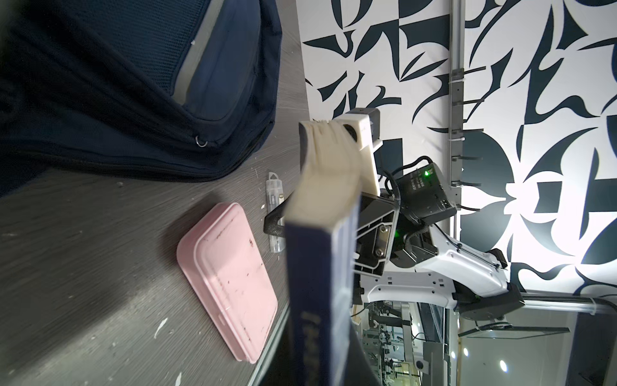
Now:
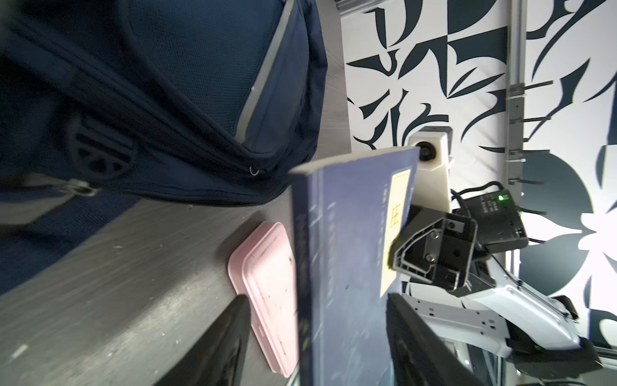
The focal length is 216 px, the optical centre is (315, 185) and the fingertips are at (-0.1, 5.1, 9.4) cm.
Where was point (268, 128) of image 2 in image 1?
[215, 92]
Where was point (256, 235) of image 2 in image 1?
[209, 218]
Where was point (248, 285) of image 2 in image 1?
[203, 271]
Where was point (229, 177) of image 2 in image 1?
[168, 148]
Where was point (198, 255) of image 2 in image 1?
[136, 242]
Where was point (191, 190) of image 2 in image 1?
[113, 157]
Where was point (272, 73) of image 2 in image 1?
[217, 29]
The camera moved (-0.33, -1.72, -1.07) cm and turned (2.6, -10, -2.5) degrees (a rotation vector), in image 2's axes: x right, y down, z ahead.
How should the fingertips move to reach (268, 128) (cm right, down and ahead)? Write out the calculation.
In image 1: (215, 92)
Lens distortion: small, but non-square pixels can throw off triangulation
Estimated depth ≈ 22.1 cm
Right of the camera ≈ -4.8 cm
Down from the camera ≈ -5.5 cm
From the fingertips = (right, down, depth) - fingertips = (-4.8, -5.5, 22.1) - (-0.1, 5.1, 9.4) = (-4.7, -10.6, 12.7) cm
Would the fingertips close on that exact spot? no
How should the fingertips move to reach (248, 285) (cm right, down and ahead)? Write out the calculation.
In image 1: (203, 271)
Lens distortion: small, but non-square pixels can throw off triangulation
Estimated depth ≈ 24.2 cm
Right of the camera ≈ -7.5 cm
Down from the camera ≈ 10.5 cm
From the fingertips = (right, down, depth) - fingertips = (-7.5, 10.5, 24.2) - (-0.1, 5.1, 9.4) = (-7.4, 5.4, 14.8) cm
Would the fingertips close on that exact spot? no
